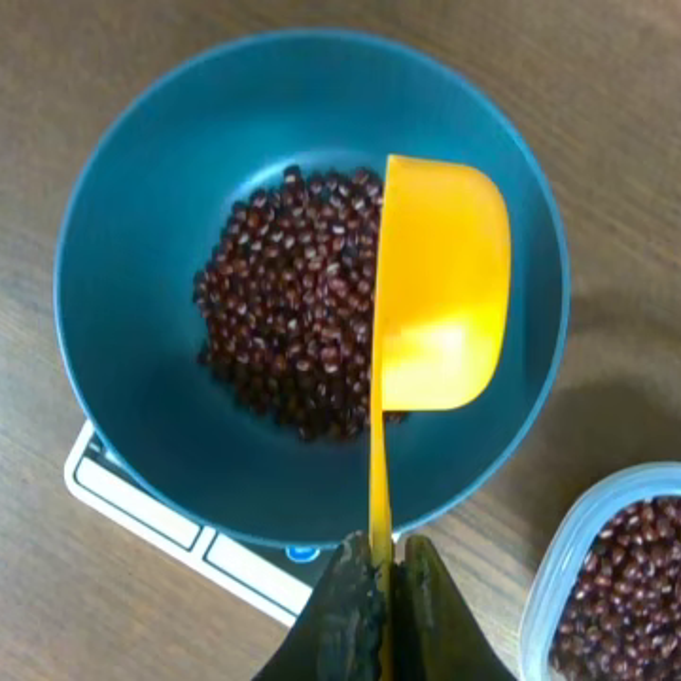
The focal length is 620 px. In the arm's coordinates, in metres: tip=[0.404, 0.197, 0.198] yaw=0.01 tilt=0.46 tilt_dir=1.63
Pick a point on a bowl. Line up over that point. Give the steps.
Bowl: at (322, 101)
Spot straight below the gripper: (407, 437)
Offset right in the image ≈ -0.033 m
Offset up in the image ≈ 0.127 m
Image right, in the arm's axes = (cos(yaw), sin(yaw)) = (cos(0.01), sin(0.01)) = (1.000, 0.010)
Image up, in the arm's axes = (-sin(yaw), cos(yaw)) = (-0.010, 1.000)
Move = offset right · image right + offset up · image up = -0.033 · (1.000, 0.010) + 0.127 · (-0.010, 1.000) = (-0.034, 0.127) m
Goal = tip + move = (0.404, 0.197) + (-0.034, 0.127) = (0.370, 0.324) m
Length of the move = √((-0.034)² + 0.127²) = 0.131 m
Lined up to begin with (within 0.02 m)? 0.131 ≥ 0.02, so no
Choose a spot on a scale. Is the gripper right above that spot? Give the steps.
Scale: at (269, 576)
Spot straight below the gripper: (407, 437)
Offset right in the image ≈ -0.066 m
Offset up in the image ≈ -0.070 m
Image right, in the arm's axes = (cos(yaw), sin(yaw)) = (cos(0.01), sin(0.01)) = (1.000, 0.010)
Image up, in the arm's axes = (-sin(yaw), cos(yaw)) = (-0.010, 1.000)
Move = offset right · image right + offset up · image up = -0.066 · (1.000, 0.010) + (-0.070) · (-0.010, 1.000) = (-0.065, -0.071) m
Goal = tip + move = (0.404, 0.197) + (-0.065, -0.071) = (0.339, 0.126) m
Length of the move = √((-0.065)² + (-0.071)²) = 0.096 m
Lined up (within 0.02 m)? 0.096 ≥ 0.02, so no
